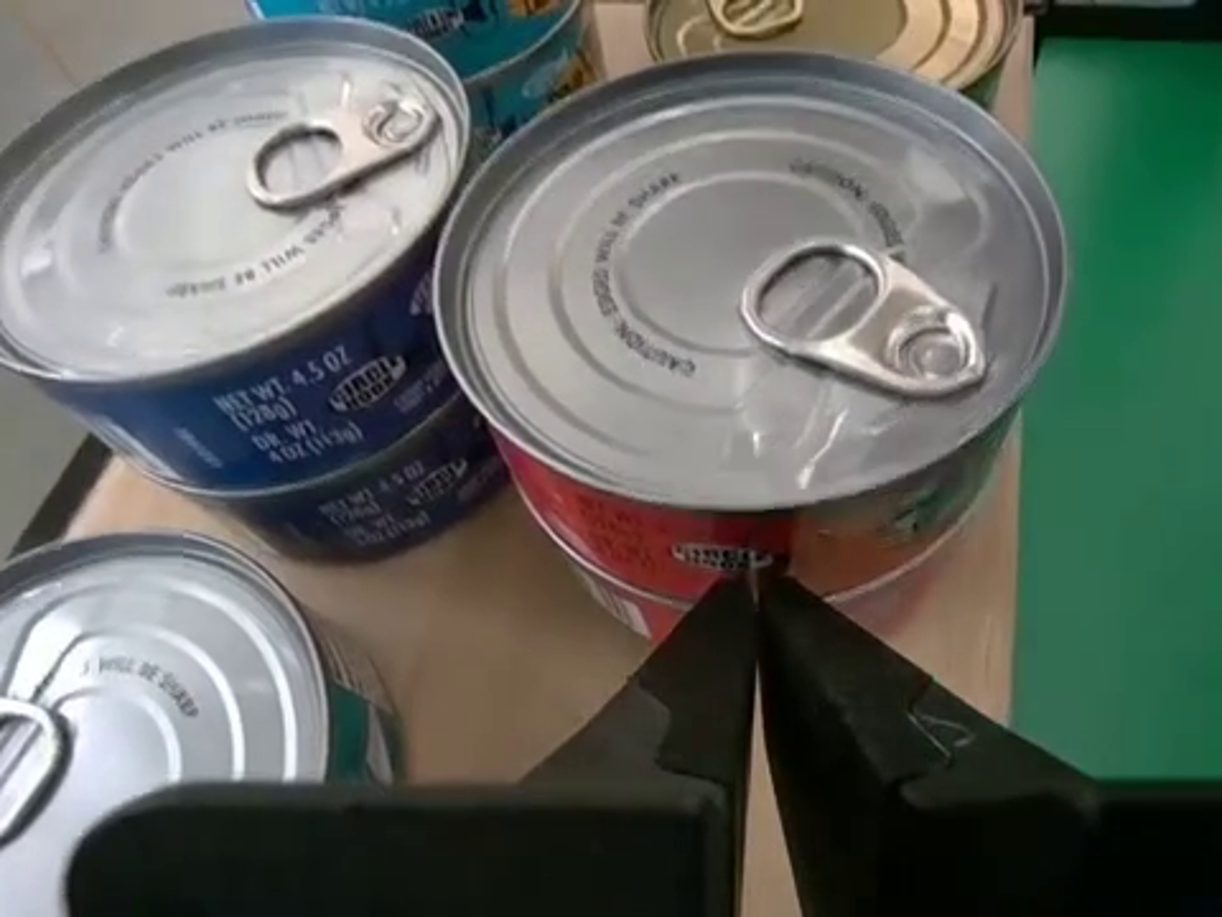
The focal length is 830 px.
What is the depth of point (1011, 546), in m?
0.156
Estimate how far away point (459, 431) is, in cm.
15.1
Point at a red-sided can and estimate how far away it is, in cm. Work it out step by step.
Position in the image: (754, 276)
Endpoints: (443, 347), (1060, 306)
Size in the image = √((1060 - 443)² + (347 - 306)²) = 618 px
Physical size ≈ 8.1 cm
Depth = focal length × physical size / size in the image = 830 × 8.1 / 618 = 10.9 cm
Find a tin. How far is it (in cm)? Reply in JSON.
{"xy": [189, 255], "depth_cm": 12.7}
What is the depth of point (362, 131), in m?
0.139
